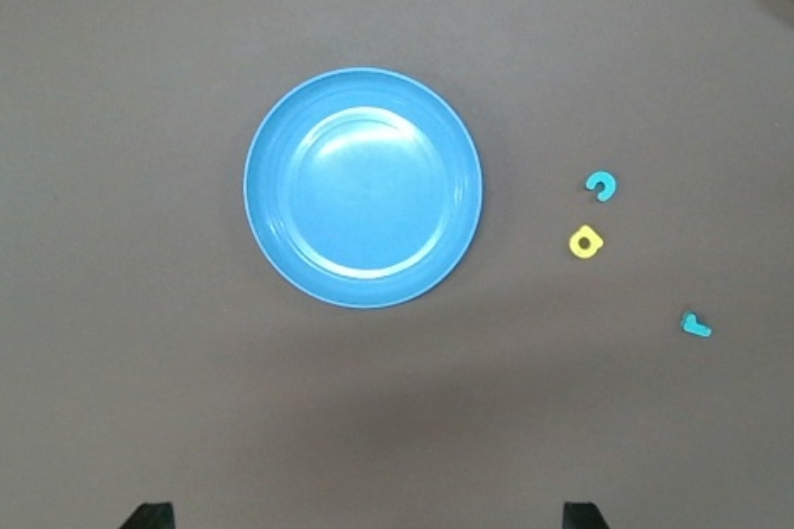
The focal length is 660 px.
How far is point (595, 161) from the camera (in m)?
0.559
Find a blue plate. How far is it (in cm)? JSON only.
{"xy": [364, 173], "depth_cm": 55.8}
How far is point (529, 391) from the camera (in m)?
0.593
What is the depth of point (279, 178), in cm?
55.5
